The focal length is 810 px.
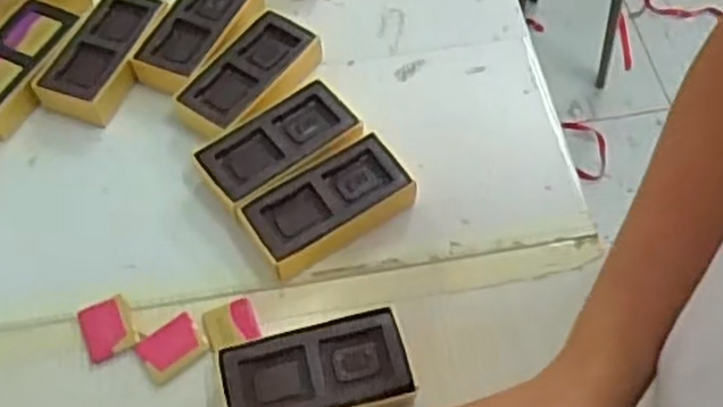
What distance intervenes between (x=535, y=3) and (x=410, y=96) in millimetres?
1000

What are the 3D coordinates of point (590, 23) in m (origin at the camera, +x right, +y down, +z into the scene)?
(0.458, -0.359, 1.570)

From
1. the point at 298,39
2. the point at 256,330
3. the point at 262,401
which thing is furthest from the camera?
the point at 298,39

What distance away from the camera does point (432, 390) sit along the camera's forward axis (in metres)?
0.525

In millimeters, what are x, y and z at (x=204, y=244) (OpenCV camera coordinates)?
(-112, 29, 587)

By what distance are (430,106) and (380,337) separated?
20.5 cm

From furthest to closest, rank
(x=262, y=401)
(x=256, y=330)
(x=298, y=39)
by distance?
1. (x=298, y=39)
2. (x=256, y=330)
3. (x=262, y=401)

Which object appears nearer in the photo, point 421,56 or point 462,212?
point 462,212

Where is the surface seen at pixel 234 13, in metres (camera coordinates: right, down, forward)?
(-0.103, -0.156, 0.653)

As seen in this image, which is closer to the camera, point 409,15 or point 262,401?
point 262,401

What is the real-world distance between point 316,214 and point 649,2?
125.8 cm

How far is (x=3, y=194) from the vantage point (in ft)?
1.993

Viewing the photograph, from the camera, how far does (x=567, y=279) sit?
21.99 inches

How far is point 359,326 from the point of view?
519 millimetres

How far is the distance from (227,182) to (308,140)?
6.6cm

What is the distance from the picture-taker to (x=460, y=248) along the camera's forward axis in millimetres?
572

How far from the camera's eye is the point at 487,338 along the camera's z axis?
1.777 feet

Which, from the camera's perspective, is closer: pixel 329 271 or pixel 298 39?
pixel 329 271

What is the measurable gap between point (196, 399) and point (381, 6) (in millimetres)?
352

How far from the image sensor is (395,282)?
22.16 inches

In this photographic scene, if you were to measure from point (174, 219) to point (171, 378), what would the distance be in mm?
120

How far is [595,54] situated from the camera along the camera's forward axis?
5.167 ft

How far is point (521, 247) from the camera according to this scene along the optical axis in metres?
0.571
